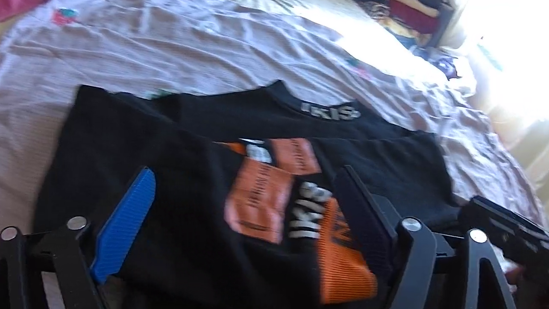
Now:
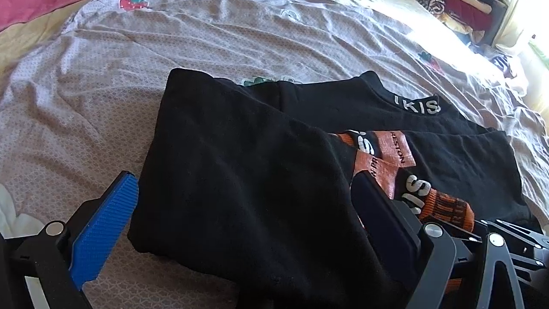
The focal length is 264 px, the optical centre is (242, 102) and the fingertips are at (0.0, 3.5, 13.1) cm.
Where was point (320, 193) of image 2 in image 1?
[194, 200]
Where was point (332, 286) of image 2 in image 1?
[200, 286]
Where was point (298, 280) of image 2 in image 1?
[168, 278]
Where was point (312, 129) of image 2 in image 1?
[198, 138]
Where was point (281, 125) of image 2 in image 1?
[168, 135]
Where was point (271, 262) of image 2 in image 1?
[145, 261]
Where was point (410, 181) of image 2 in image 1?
[306, 188]
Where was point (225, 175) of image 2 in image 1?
[107, 180]
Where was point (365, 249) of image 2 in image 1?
[233, 254]
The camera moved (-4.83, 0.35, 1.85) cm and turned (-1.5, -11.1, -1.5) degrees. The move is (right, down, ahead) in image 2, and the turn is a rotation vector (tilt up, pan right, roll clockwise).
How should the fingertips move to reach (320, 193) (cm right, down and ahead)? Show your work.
Same point in image 1: (194, 200)
Lens distortion: too large to triangulate
Depth ~ 15.2 cm
Right of the camera ~ 4.8 cm
Down from the camera ~ 5.6 cm
From the fingertips = (right, down, depth) - fingertips = (4.8, 5.6, 15.2) - (0.0, 3.5, 13.1) = (4.8, 2.1, 2.1) cm
Would the fingertips close on that exact spot? no
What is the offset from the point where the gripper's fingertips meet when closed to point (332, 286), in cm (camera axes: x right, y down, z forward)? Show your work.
Same point in image 1: (200, 286)
Lens distortion: too large to triangulate
Depth ~ 11.2 cm
Right of the camera ~ 4.9 cm
Down from the camera ~ 10.0 cm
From the fingertips = (right, down, depth) - fingertips = (4.9, 10.0, 11.2) - (0.0, 3.5, 13.1) = (4.9, 6.5, -1.9) cm
Would the fingertips close on that exact spot? no
